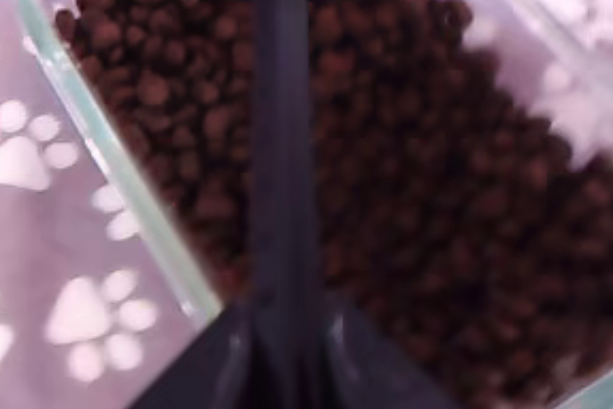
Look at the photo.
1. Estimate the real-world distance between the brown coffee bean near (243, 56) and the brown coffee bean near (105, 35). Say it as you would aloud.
Four centimetres
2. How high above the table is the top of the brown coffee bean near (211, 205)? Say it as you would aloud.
Four centimetres
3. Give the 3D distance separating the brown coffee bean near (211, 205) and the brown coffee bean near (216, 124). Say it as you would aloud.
Two centimetres
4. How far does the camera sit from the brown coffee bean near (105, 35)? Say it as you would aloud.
Twenty-seven centimetres
